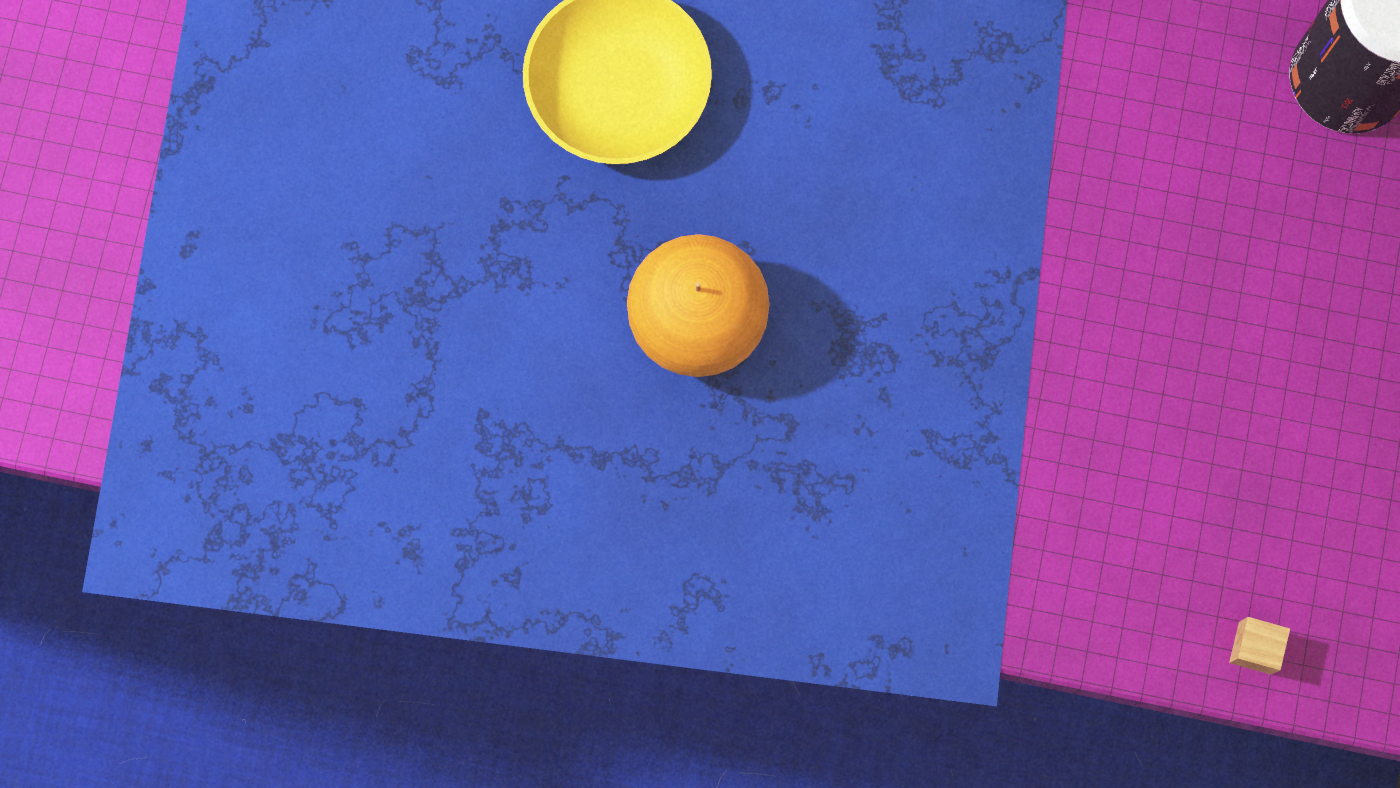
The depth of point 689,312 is 128 centimetres.
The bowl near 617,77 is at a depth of 137 centimetres.
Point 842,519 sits 133 centimetres from the camera.
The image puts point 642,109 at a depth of 137 centimetres.
